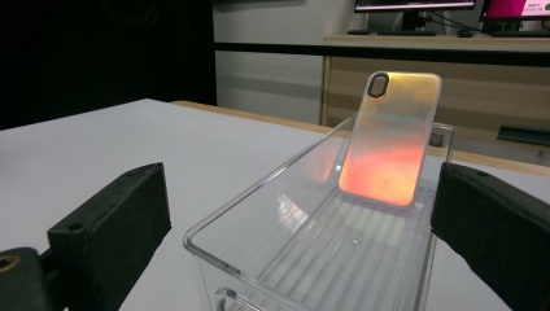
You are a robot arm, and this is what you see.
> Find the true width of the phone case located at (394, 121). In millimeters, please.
Somewhere near 72 millimeters.
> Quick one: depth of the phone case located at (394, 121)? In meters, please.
The phone case located at (394, 121) sits about 0.285 meters away.
